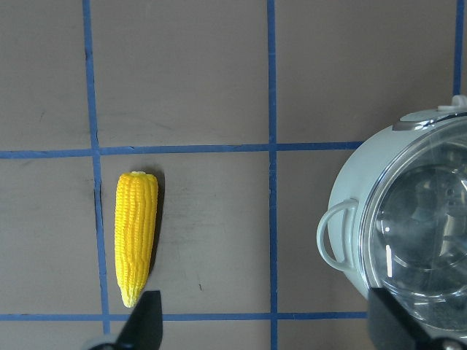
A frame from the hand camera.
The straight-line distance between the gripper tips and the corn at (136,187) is 30 centimetres.
